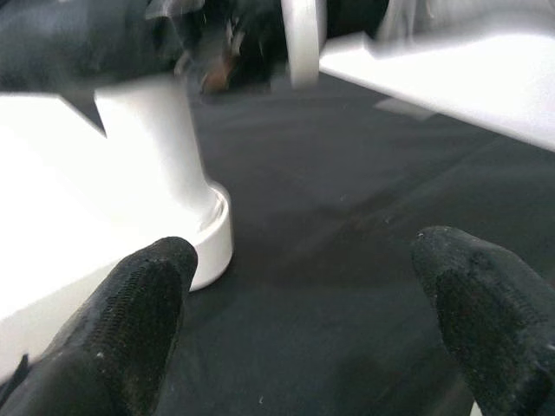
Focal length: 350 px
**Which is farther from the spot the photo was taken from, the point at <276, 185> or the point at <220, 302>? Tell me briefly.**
The point at <276, 185>.

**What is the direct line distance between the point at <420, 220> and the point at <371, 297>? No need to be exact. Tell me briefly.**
Around 10 centimetres.

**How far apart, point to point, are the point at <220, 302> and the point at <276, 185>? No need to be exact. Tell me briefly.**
About 14 centimetres, straight-line.

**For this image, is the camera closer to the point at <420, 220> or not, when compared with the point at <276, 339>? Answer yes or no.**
No

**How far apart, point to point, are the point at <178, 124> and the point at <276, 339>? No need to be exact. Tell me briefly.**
roughly 13 centimetres

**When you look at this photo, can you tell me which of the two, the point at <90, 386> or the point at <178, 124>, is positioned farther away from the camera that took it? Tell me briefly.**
The point at <178, 124>, I'd say.

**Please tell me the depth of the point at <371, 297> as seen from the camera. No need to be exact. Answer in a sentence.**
That's 23 centimetres.

